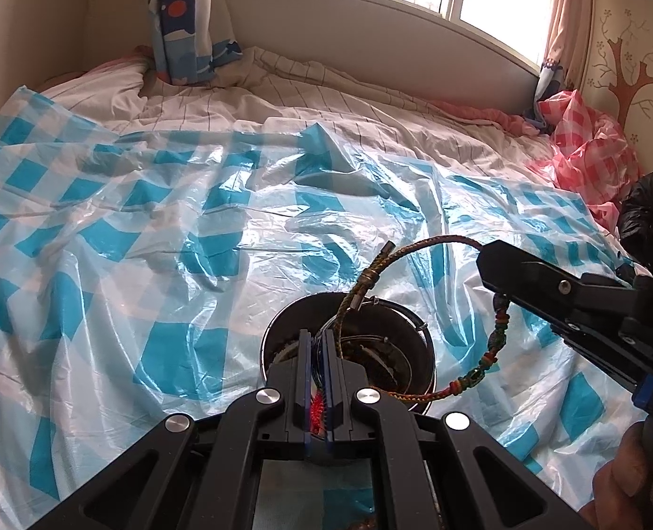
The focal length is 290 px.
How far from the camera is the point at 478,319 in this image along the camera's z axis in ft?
0.752

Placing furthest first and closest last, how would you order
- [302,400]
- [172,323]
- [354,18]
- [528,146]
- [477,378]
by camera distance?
[528,146]
[354,18]
[172,323]
[477,378]
[302,400]

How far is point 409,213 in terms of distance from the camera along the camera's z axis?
36.7 cm

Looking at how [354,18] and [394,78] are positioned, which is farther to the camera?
[394,78]

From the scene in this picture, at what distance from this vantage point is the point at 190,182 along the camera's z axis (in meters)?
0.344

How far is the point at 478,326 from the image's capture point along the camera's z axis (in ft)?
0.730

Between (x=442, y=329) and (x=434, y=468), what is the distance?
0.175 m

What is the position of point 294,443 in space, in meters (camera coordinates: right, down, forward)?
(-0.008, 0.046, 0.065)

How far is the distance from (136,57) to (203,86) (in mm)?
237

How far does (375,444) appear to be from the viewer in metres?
0.065

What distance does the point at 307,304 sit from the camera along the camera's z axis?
0.561 ft

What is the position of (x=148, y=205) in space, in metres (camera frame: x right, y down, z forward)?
(-0.204, -0.069, 0.285)

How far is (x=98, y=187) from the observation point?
0.288 metres

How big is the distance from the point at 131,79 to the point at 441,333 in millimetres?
806

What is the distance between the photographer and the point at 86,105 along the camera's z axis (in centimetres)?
35.8

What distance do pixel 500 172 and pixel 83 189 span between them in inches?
34.91

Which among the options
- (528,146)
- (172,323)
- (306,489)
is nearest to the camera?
(306,489)

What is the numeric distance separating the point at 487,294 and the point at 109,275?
340 mm

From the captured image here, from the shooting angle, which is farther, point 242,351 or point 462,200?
point 462,200

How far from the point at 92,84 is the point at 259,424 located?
72.8 centimetres

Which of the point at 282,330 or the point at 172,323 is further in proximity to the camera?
the point at 172,323

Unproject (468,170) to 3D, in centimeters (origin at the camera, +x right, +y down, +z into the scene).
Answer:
(34.7, -22.7, 61.9)

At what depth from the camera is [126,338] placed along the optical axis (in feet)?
0.498
